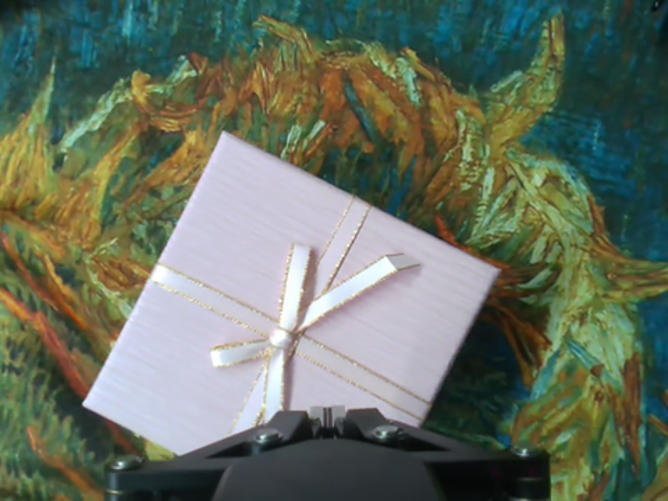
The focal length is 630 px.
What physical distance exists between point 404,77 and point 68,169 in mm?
206

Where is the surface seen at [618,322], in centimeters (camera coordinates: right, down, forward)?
(16.8, 4.2, 37.1)

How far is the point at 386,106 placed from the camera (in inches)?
14.82

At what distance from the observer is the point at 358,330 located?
0.305 m

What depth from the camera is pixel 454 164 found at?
37.6cm

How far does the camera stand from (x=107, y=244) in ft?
1.212

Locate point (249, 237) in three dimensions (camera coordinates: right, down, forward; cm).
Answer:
(-4.1, -0.6, 30.4)

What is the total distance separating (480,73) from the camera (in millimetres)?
375

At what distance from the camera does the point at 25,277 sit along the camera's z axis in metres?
0.370

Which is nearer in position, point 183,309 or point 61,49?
point 183,309

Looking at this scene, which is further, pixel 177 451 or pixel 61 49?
pixel 61 49

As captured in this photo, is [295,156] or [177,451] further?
[295,156]

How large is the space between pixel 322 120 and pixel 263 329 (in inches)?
5.50

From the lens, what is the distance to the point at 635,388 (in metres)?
0.372

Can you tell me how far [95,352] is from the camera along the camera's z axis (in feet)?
1.222

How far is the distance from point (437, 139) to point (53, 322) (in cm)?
25.2

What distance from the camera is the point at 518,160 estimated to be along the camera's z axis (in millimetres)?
375

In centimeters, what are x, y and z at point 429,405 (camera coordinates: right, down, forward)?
(4.6, 7.5, 30.5)

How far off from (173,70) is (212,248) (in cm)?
13.3

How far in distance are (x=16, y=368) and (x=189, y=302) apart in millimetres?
140

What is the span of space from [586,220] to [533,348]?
3.22 inches
